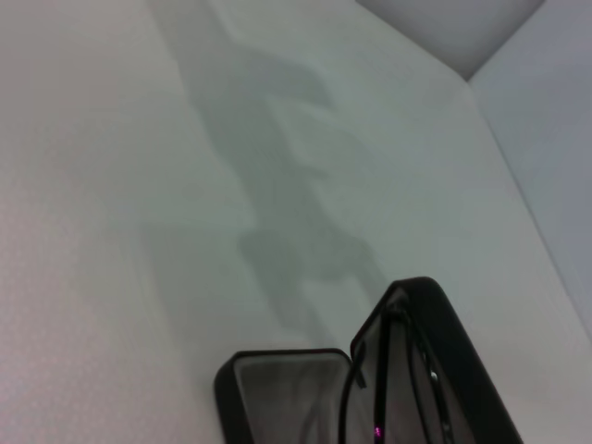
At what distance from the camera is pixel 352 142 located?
15.32 inches

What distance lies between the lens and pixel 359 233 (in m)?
0.33

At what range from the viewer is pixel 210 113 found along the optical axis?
0.31 m

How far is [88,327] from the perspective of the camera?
19.5cm

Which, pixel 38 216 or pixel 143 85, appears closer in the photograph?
pixel 38 216

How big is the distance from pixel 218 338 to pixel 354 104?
0.819 ft

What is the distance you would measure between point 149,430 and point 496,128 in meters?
0.52

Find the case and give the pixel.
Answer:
(278,379)

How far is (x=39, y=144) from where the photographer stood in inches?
8.86

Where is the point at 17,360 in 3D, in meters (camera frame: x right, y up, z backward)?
(-0.088, -0.042, -0.175)

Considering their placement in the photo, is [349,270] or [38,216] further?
[349,270]

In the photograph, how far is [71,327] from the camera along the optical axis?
0.629 feet

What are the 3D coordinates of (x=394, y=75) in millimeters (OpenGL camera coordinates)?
(83, 134, -507)

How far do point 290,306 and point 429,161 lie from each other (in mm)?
236

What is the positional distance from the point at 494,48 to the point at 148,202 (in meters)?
0.51

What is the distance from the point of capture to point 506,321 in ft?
1.26

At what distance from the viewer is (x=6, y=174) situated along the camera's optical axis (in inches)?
8.23

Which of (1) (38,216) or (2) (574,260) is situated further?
(2) (574,260)
